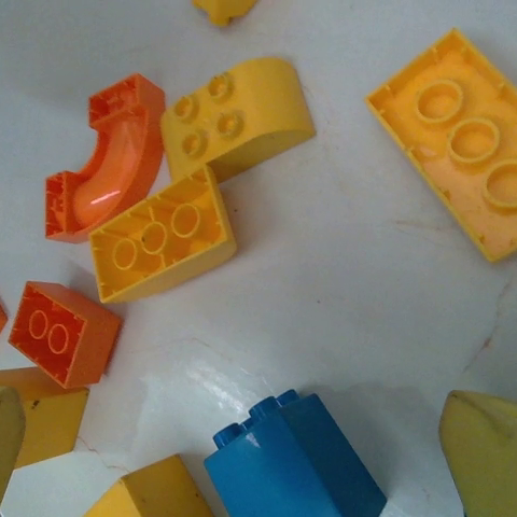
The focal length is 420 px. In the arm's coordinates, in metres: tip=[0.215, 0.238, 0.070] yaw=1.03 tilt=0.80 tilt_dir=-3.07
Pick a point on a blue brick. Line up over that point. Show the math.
Blue brick: at (298, 458)
Where the gripper would land: (319, 381)
Error right in the picture ≈ 0.004 m
Error up in the picture ≈ -0.016 m
Picture right, in the arm's axes = (cos(yaw), sin(yaw)) = (cos(1.03), sin(1.03)) = (0.515, 0.857)
Picture up, in the arm's axes = (-sin(yaw), cos(yaw)) = (-0.857, 0.515)
Move = error right × picture right + error up × picture up = 0.004 × (0.515, 0.857) + (-0.016) × (-0.857, 0.515) = (0.016, -0.005) m
Goal = tip + move = (0.215, 0.238) + (0.016, -0.005) = (0.231, 0.233) m
Distance to move = √(0.016² + (-0.005)²) = 0.017 m
Already lined up (within 0.02 m)? 0.017 < 0.02, so yes
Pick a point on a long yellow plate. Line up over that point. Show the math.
Long yellow plate: at (471, 156)
Where the gripper would land: (319, 381)
Error right in the picture ≈ 0.051 m
Error up in the picture ≈ 0.067 m
Picture right, in the arm's axes = (cos(yaw), sin(yaw)) = (cos(1.03), sin(1.03)) = (0.515, 0.857)
Picture up, in the arm's axes = (-sin(yaw), cos(yaw)) = (-0.857, 0.515)
Move = error right × picture right + error up × picture up = 0.051 × (0.515, 0.857) + 0.067 × (-0.857, 0.515) = (-0.031, 0.078) m
Goal = tip + move = (0.215, 0.238) + (-0.031, 0.078) = (0.184, 0.316) m
Distance to move = √((-0.031)² + 0.078²) = 0.084 m
Already lined up (within 0.02 m)? 0.084 ≥ 0.02, so no
